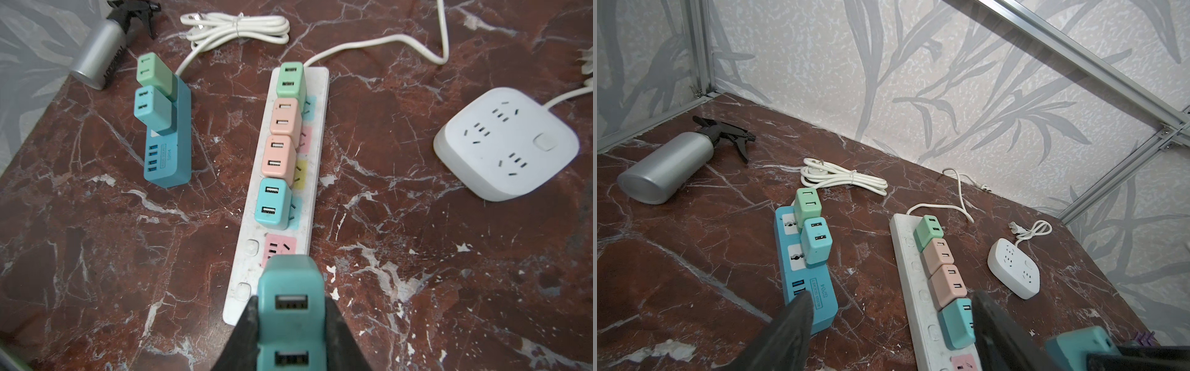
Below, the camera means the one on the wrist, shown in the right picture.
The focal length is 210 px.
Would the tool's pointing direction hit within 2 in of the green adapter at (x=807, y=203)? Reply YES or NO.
NO
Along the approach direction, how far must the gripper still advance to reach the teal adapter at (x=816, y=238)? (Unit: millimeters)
~130 mm
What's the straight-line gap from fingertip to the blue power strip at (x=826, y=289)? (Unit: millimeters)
~188 mm
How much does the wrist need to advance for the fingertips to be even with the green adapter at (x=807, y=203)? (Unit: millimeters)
~173 mm
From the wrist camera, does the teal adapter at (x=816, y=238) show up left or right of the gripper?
left
